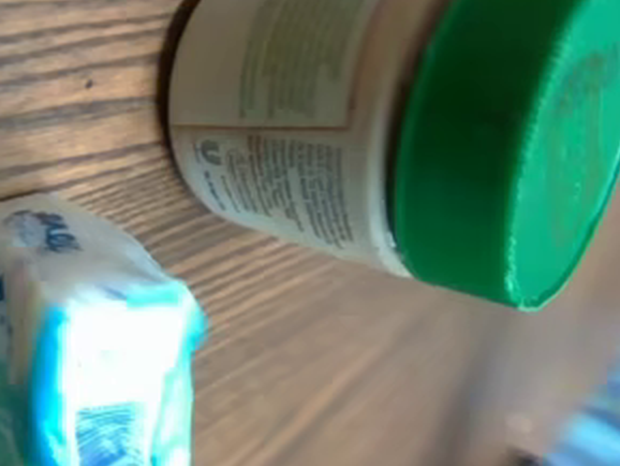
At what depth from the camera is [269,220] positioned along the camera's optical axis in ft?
0.524

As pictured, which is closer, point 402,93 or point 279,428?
point 402,93

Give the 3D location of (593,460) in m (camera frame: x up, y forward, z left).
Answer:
(-0.336, 1.072, -0.411)

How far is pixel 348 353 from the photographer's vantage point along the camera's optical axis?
0.274m

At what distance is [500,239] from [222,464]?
0.450 feet

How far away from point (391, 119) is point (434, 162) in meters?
0.011

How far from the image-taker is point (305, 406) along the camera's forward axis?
258mm

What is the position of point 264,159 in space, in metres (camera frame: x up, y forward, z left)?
(0.015, 0.146, 0.010)

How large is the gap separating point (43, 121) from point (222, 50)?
0.132 feet

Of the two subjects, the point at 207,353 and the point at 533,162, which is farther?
the point at 207,353

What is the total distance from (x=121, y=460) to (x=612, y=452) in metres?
1.086

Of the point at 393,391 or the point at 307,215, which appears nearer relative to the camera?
the point at 307,215

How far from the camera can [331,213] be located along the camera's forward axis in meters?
0.143

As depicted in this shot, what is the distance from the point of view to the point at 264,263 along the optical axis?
213 millimetres

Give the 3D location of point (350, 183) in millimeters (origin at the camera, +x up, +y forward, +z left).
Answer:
(9, 135, -7)

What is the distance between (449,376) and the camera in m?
0.373

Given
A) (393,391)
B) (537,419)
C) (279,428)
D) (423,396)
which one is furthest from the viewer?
(537,419)

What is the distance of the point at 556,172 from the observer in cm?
13.3

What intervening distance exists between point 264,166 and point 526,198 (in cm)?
5.1

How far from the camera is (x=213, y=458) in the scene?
0.218m

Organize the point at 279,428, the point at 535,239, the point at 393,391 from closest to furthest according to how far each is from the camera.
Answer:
the point at 535,239
the point at 279,428
the point at 393,391

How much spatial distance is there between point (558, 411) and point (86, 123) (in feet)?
1.805

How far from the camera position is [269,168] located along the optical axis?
0.146 meters
